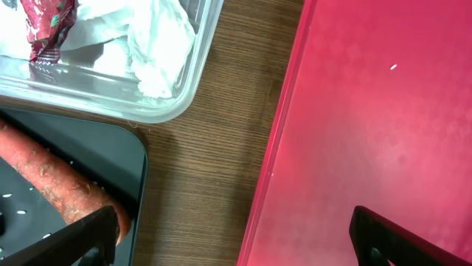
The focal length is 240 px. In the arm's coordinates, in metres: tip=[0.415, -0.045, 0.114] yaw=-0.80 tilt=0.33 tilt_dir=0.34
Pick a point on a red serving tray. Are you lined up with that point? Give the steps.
Red serving tray: pixel (369, 147)
Spot straight below the gripper: (215, 149)
Gap right in the picture ≈ 0.154 m
Gap up in the picture ≈ -0.001 m
Picture right, in the arm's axes = (cos(yaw), sin(yaw)) = (cos(-0.80), sin(-0.80)) = (0.697, -0.717)
Picture up, in the arm's axes = (-sin(yaw), cos(yaw)) = (0.717, 0.697)
Move = gap right · picture right + gap up · picture up = 0.154 · (0.697, -0.717) + (-0.001) · (0.717, 0.697) = (0.107, -0.111) m
Target = tip + move = (0.415, -0.045) + (0.107, -0.111) = (0.522, -0.156) m
Distance to move = √(0.107² + (-0.111)²) = 0.154 m
Lined up (within 0.02 m)? 0.154 ≥ 0.02, so no
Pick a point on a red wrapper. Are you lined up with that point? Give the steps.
Red wrapper: pixel (51, 13)
Spot straight below the gripper: (215, 149)
Gap right in the picture ≈ -0.103 m
Gap up in the picture ≈ 0.097 m
Picture right, in the arm's axes = (cos(yaw), sin(yaw)) = (cos(-0.80), sin(-0.80)) = (0.697, -0.717)
Picture up, in the arm's axes = (-sin(yaw), cos(yaw)) = (0.717, 0.697)
Move = gap right · picture right + gap up · picture up = -0.103 · (0.697, -0.717) + 0.097 · (0.717, 0.697) = (-0.002, 0.141) m
Target = tip + move = (0.415, -0.045) + (-0.002, 0.141) = (0.413, 0.096) m
Distance to move = √((-0.002)² + 0.141²) = 0.141 m
Lined up (within 0.02 m)? 0.141 ≥ 0.02, so no
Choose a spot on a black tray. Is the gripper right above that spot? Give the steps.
Black tray: pixel (102, 148)
Spot straight below the gripper: (215, 149)
Gap right in the picture ≈ -0.096 m
Gap up in the picture ≈ 0.003 m
Picture right, in the arm's axes = (cos(yaw), sin(yaw)) = (cos(-0.80), sin(-0.80)) = (0.697, -0.717)
Picture up, in the arm's axes = (-sin(yaw), cos(yaw)) = (0.717, 0.697)
Move = gap right · picture right + gap up · picture up = -0.096 · (0.697, -0.717) + 0.003 · (0.717, 0.697) = (-0.065, 0.071) m
Target = tip + move = (0.415, -0.045) + (-0.065, 0.071) = (0.350, 0.026) m
Distance to move = √((-0.065)² + 0.071²) = 0.096 m
Lined up (within 0.02 m)? 0.096 ≥ 0.02, so no
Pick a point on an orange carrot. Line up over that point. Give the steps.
Orange carrot: pixel (74, 195)
Spot straight below the gripper: (215, 149)
Gap right in the picture ≈ -0.106 m
Gap up in the picture ≈ -0.026 m
Picture right, in the arm's axes = (cos(yaw), sin(yaw)) = (cos(-0.80), sin(-0.80)) = (0.697, -0.717)
Picture up, in the arm's axes = (-sin(yaw), cos(yaw)) = (0.717, 0.697)
Move = gap right · picture right + gap up · picture up = -0.106 · (0.697, -0.717) + (-0.026) · (0.717, 0.697) = (-0.093, 0.058) m
Target = tip + move = (0.415, -0.045) + (-0.093, 0.058) = (0.322, 0.013) m
Distance to move = √((-0.093)² + 0.058²) = 0.110 m
Lined up before moving (within 0.02 m)? 0.110 ≥ 0.02, so no
